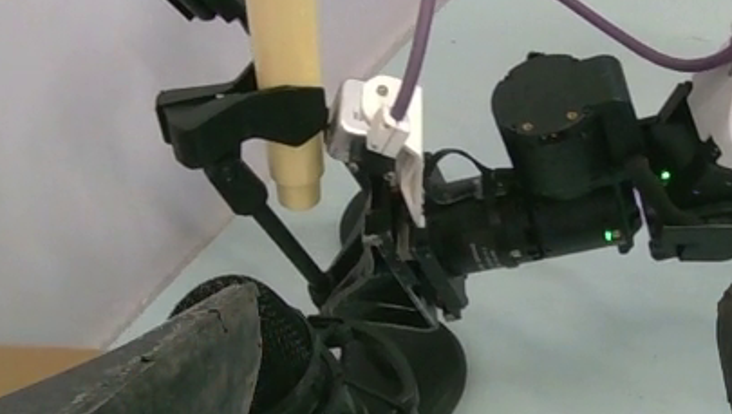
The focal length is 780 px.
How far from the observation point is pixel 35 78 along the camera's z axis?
703mm

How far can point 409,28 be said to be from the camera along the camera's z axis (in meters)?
0.940

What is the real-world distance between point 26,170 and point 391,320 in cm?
39.3

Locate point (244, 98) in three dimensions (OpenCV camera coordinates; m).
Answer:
(-0.058, -0.054, 0.402)

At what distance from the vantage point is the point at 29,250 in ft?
2.472

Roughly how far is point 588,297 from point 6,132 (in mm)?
501

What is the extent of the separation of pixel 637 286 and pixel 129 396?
54.5 cm

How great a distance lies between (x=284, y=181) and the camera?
17.61 inches

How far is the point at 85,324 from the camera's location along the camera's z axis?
81.4 centimetres

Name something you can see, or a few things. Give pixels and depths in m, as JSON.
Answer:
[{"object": "black clip", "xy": [235, 114], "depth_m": 0.405}]

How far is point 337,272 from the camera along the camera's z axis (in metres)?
0.524

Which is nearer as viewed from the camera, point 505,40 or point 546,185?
point 546,185

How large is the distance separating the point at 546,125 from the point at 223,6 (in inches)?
9.82

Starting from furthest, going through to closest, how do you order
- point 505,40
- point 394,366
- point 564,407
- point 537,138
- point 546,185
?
1. point 505,40
2. point 564,407
3. point 546,185
4. point 537,138
5. point 394,366

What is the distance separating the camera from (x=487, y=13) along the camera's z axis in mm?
880

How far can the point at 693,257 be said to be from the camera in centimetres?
40.6

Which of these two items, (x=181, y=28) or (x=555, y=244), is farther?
(x=181, y=28)

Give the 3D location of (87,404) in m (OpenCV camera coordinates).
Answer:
(-0.031, 0.023, 0.095)
